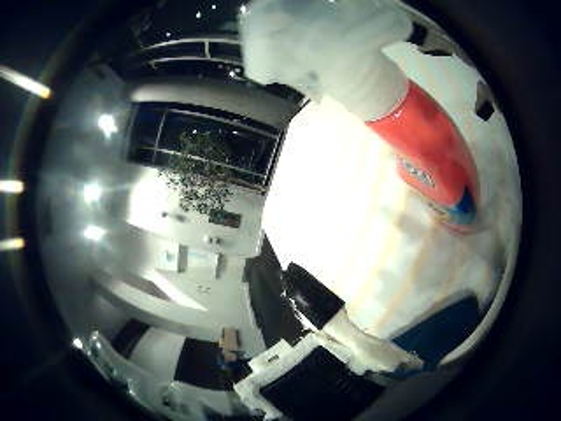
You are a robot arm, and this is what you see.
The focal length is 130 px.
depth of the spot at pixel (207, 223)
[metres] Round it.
The spot at pixel (207, 223) sits about 2.82 metres away.

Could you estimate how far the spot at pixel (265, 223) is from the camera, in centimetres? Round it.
Depth: 99 centimetres.

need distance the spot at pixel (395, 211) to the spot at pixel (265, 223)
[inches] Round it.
Close to 34 inches.

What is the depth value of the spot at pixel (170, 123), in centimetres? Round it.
229 centimetres.

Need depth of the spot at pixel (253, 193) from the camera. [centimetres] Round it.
306 centimetres, roughly.

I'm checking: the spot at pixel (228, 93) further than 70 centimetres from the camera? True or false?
True.

